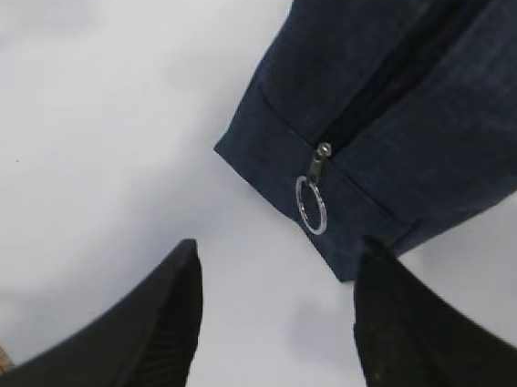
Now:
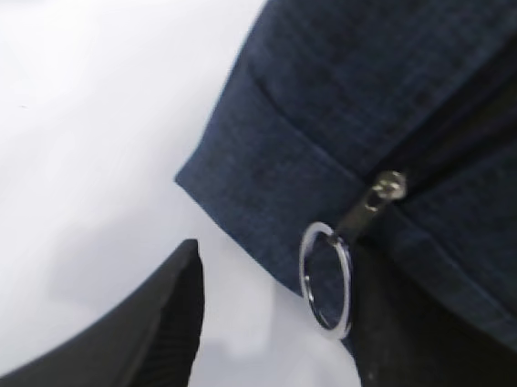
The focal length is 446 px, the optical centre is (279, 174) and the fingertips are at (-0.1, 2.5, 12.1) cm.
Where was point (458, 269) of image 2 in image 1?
[358, 191]
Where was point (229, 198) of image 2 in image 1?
[248, 158]
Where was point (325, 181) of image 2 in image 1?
[296, 147]
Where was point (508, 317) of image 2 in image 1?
[383, 212]
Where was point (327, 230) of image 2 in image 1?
[305, 179]
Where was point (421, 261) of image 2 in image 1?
[343, 188]
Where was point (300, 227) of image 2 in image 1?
[288, 175]
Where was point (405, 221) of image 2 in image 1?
[333, 168]
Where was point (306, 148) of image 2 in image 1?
[285, 129]
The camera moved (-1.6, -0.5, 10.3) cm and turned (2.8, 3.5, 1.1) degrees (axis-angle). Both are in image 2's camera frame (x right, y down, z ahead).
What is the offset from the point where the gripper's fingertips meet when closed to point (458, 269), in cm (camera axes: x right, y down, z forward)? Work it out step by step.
In image 1: (358, 191)
Lens distortion: small
Corrected for the turn = (358, 191) rotated by (-2.8, -3.5, -1.1) degrees = (331, 211)
Parallax in x = 331 - 458 = -127 px
Pixels from centre = 331 - 279 = 52 px
Depth = (focal length * move right - pixels from centre * move ahead) / parallax = (446 * (-1.6) - 52 * 10.3) / (-127) = (-713.6 - 535.6) / (-127) = -1249.2 / (-127) = 9.8 cm
Right of the camera = (x - centre x) * depth / focal length = (458 - 279) * 9.8 / 446 = 3.9 cm
Down from the camera = (y - centre y) * depth / focal length = (269 - 174) * 9.8 / 446 = 2.1 cm
Offset = (right, down, depth) - fingertips = (3.9, 2.1, 9.8) - (-0.1, 2.5, 12.1) = (4.0, -0.4, -2.3) cm
Between the fingers? maybe
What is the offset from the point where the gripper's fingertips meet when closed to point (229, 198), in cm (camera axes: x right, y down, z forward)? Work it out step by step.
In image 1: (248, 158)
Lens distortion: small, but the point shifts too little to triangulate reliably
Estimated depth: about 14.7 cm
Right of the camera = (x - centre x) * depth / focal length = (229 - 279) * 14.7 / 446 = -1.6 cm
Down from the camera = (y - centre y) * depth / focal length = (198 - 174) * 14.7 / 446 = 0.8 cm
Offset = (right, down, depth) - fingertips = (-1.6, 0.8, 14.7) - (-0.1, 2.5, 12.1) = (-1.5, -1.7, 2.6) cm
Between the fingers? no
